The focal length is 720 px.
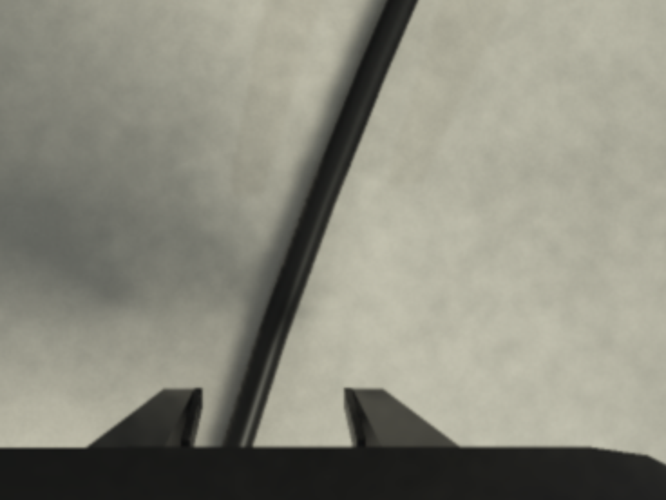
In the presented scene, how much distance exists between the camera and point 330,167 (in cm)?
16.2

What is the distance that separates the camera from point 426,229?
0.17 meters

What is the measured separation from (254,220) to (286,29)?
1.79 inches

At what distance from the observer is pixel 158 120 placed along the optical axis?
0.539 feet

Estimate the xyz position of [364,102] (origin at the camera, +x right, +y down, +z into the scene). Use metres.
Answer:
(0.007, -0.033, 0.163)

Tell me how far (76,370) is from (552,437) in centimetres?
11.2

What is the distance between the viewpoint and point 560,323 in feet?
0.58

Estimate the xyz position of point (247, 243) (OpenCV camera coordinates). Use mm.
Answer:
(-20, -1, 167)

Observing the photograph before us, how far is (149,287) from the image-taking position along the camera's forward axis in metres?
0.16

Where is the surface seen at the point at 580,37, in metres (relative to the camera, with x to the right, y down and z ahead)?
(0.059, -0.051, 0.177)

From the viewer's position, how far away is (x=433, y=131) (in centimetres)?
17.2

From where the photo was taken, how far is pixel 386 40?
16.4 centimetres

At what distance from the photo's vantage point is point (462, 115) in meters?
0.17

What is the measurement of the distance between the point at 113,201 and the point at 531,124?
0.329 ft

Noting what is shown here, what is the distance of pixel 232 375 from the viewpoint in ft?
0.55
